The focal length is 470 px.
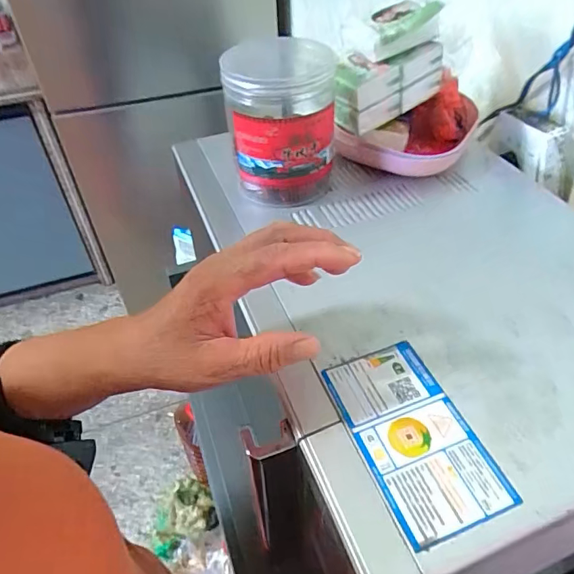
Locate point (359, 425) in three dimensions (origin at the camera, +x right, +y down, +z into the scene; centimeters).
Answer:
(4.4, 8.4, 29.0)

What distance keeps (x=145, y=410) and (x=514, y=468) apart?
1371 millimetres

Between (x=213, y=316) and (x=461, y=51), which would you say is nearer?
(x=213, y=316)

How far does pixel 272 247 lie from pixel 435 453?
0.152 meters

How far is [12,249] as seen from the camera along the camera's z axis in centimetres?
161.1

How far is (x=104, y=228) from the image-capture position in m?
1.514

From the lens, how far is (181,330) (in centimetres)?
25.1

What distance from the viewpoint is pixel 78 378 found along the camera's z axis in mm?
276

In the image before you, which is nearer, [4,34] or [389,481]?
[389,481]

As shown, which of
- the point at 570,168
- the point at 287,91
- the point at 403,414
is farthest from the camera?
the point at 570,168

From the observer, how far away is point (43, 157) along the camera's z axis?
1.472 m

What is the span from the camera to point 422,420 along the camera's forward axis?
0.289 m

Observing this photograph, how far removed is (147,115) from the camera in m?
1.096

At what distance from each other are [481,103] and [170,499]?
1.120 meters

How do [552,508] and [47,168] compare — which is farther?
[47,168]

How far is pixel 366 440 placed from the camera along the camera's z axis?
28.3cm

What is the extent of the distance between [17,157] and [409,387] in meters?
1.535

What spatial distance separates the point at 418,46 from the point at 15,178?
144.3 centimetres

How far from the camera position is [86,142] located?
4.174 ft

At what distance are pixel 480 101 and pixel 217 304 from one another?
549 mm

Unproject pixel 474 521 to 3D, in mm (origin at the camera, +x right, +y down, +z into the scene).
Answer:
(98, 122, 250)

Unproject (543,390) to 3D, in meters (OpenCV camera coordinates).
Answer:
(0.161, 0.065, 0.300)

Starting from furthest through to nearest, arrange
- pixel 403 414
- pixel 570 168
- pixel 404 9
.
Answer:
pixel 570 168 > pixel 404 9 > pixel 403 414
